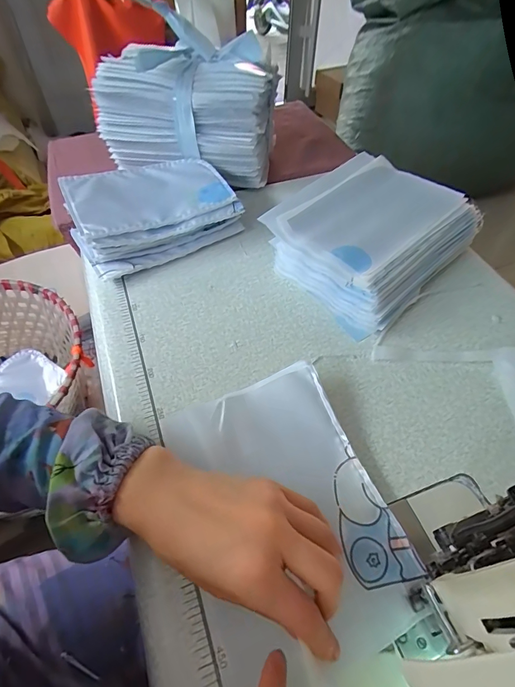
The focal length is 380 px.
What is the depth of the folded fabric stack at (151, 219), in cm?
52.9
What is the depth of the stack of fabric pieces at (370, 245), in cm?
50.0
